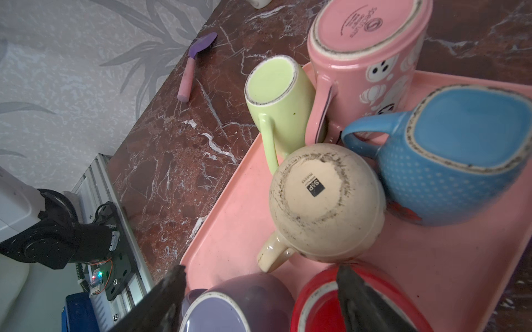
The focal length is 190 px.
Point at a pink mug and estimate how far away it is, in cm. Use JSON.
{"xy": [364, 43], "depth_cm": 13.6}
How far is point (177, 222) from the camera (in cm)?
32.7
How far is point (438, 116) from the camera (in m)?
0.110
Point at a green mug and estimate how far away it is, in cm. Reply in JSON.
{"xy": [279, 91], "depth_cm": 17.6}
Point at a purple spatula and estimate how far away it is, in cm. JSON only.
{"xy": [206, 40], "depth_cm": 46.9}
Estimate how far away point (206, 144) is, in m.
0.360
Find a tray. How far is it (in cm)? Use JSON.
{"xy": [451, 265], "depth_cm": 15.9}
